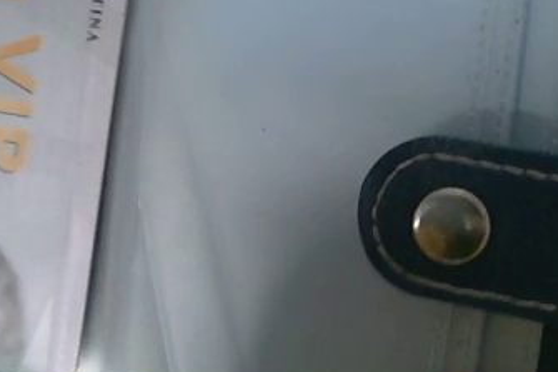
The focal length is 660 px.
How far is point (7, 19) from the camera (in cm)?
12.9
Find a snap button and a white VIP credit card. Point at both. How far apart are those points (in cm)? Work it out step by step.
Snap button: pixel (450, 221), depth: about 8.8 cm
White VIP credit card: pixel (7, 4), depth: about 13.0 cm
Gap in the image plane: about 8.7 cm
Depth gap = 13.0 - 8.8 = 4.2 cm
Total distance = sqrt(gap in the image plane^2 + depth gap^2) = sqrt(8.7^2 + 4.2^2) = 9.7 cm
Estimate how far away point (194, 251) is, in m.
0.117
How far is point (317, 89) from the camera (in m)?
0.108
